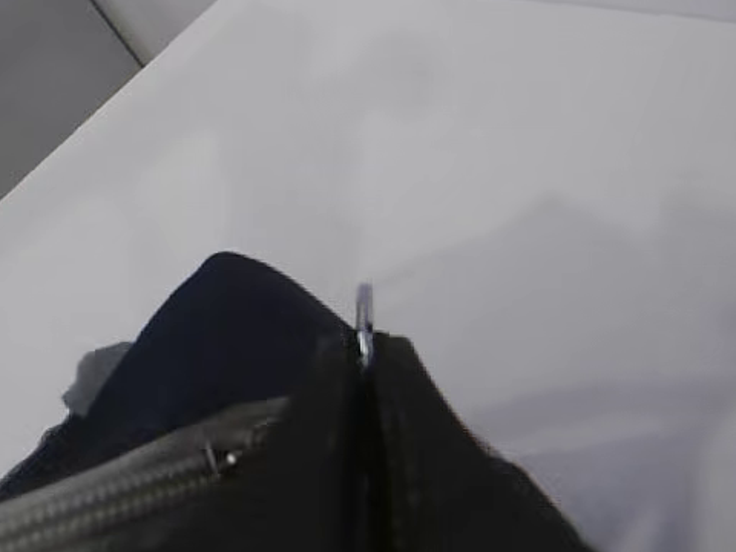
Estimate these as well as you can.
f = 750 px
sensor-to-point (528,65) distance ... 0.482 metres
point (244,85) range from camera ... 0.596 metres
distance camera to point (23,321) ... 0.522 metres
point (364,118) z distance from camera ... 0.514 metres
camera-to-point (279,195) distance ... 0.500 metres
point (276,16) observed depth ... 0.644 metres
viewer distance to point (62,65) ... 1.056 metres
